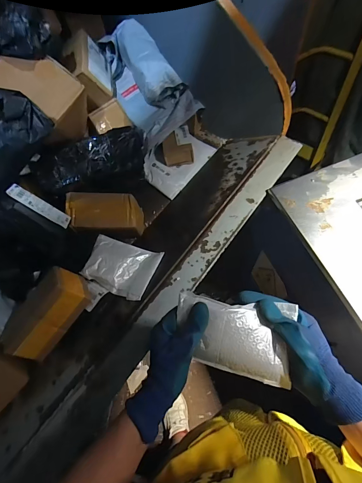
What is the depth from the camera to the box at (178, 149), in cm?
83.3
